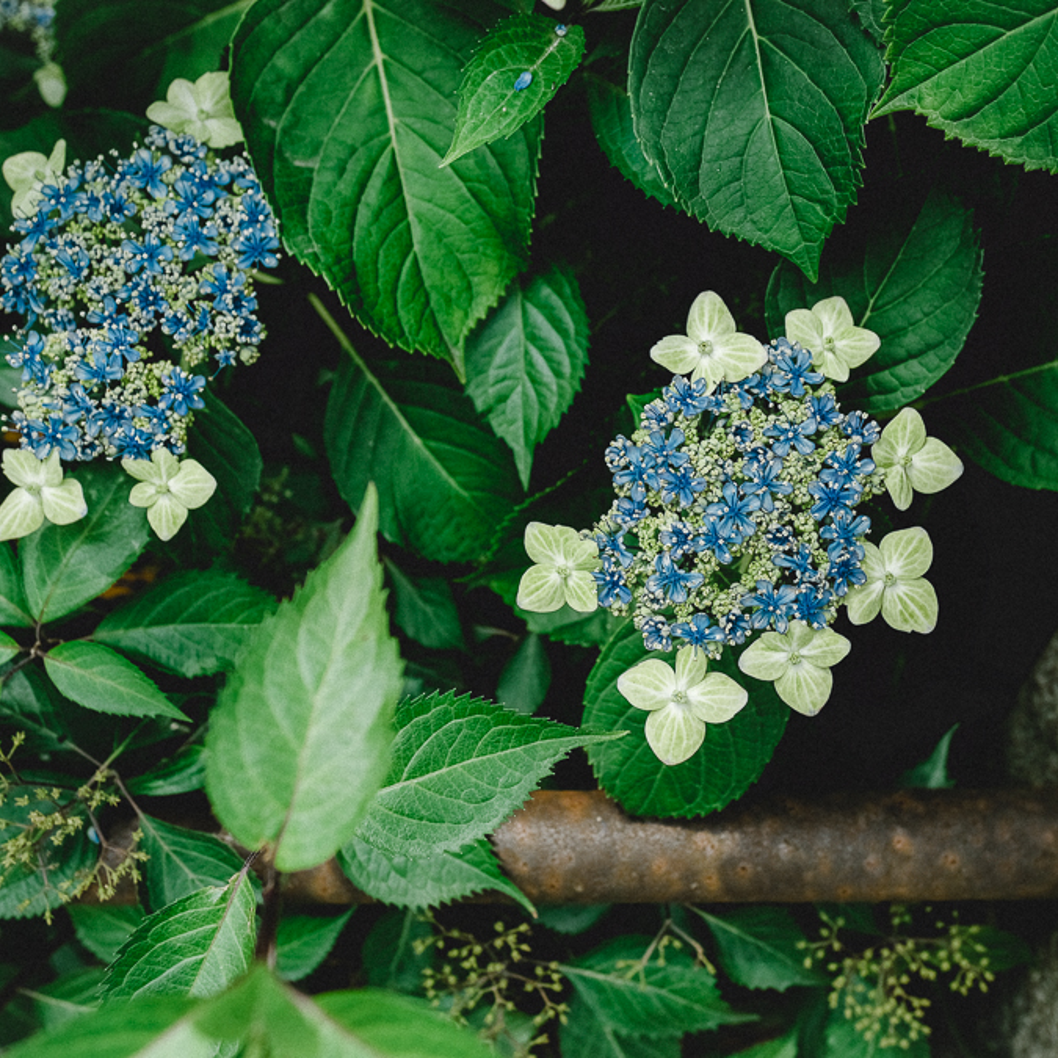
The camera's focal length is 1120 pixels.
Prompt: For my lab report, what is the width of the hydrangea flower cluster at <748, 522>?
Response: 0.162 meters

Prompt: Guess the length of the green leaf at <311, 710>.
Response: 0.103 meters

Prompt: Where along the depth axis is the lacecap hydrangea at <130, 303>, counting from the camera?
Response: 0.432 meters

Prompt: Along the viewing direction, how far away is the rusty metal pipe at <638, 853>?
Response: 0.454 meters

